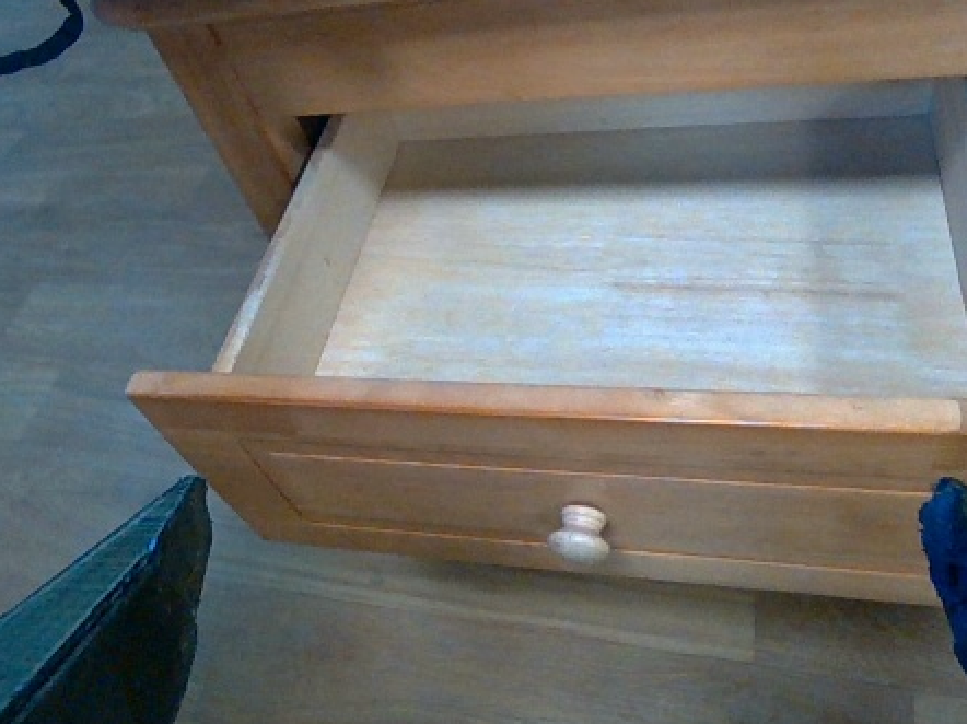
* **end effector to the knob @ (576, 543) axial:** 17.2 cm
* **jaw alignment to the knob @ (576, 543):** right: 3.0 cm, down: 18.1 cm
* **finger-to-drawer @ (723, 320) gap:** 35.5 cm
